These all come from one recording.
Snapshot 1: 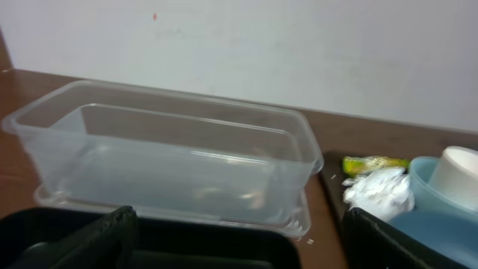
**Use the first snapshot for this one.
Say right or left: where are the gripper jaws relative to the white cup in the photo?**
left

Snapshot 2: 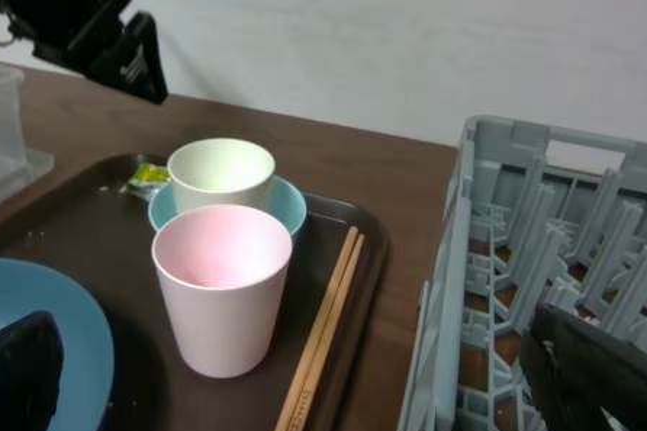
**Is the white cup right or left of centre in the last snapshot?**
left

